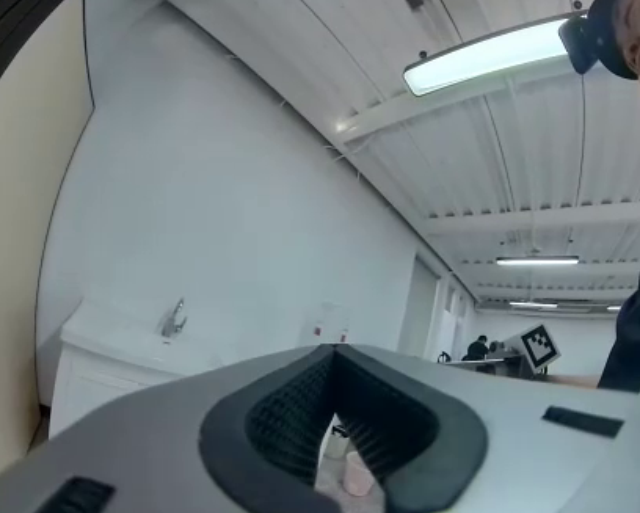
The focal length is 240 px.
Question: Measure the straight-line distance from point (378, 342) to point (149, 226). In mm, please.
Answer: About 2708 mm apart.

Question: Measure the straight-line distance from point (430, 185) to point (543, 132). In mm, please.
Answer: About 1363 mm apart.

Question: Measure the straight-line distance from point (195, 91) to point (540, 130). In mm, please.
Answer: About 2736 mm apart.

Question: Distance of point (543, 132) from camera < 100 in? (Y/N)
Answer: Y

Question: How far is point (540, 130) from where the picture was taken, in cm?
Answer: Roughly 131.8 cm.

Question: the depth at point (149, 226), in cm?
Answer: Depth: 127.1 cm.

